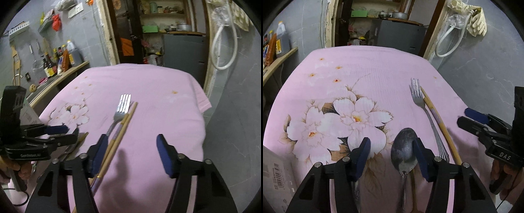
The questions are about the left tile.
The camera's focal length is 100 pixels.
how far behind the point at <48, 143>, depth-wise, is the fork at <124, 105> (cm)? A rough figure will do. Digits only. 12
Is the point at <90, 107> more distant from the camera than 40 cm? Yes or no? no
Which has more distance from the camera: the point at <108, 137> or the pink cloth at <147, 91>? pink cloth at <147, 91>
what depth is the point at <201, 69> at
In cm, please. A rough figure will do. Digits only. 77
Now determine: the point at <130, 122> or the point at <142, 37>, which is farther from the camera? point at <142, 37>
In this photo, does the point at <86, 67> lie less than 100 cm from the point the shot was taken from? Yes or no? yes
